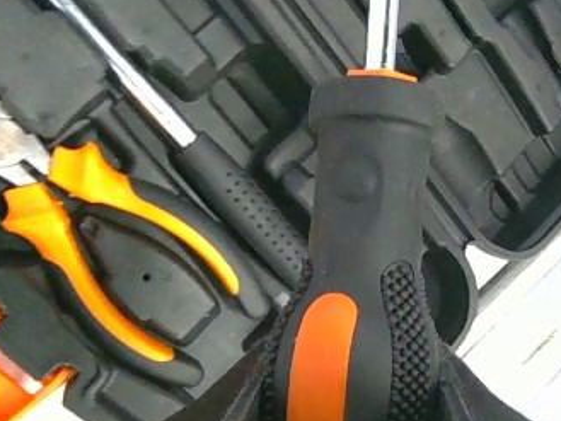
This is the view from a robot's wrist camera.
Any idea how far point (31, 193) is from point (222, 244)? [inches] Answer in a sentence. Between point (31, 193) and point (222, 244), the distance is 2.6 in.
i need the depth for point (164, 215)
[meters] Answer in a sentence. From where the picture was taken, point (164, 215) is about 0.240 m away.
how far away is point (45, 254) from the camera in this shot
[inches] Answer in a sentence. From the viewpoint of this photo, point (45, 254) is 9.1 in away.
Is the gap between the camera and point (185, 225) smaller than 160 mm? no
